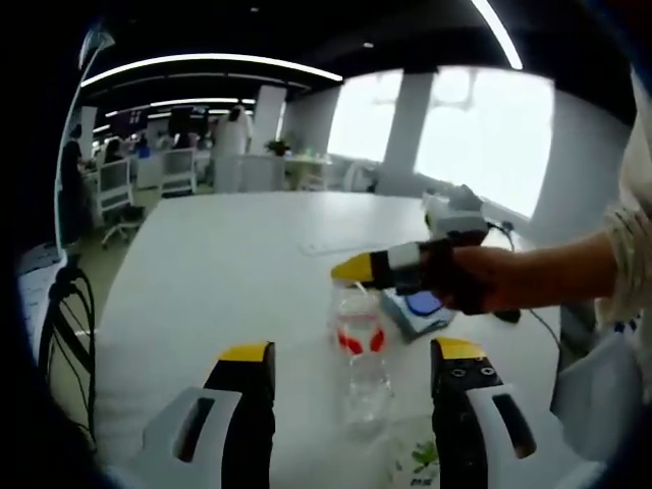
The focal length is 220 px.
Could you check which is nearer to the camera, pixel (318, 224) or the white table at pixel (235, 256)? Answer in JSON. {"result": "white table at pixel (235, 256)"}
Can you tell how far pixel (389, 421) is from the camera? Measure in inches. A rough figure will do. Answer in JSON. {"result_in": 7}
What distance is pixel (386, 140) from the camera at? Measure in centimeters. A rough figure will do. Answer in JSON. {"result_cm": 310}
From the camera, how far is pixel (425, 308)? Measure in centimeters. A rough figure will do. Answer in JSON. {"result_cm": 36}
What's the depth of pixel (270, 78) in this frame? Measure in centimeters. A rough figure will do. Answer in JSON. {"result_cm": 353}
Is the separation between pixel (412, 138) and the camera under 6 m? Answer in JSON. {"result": true}
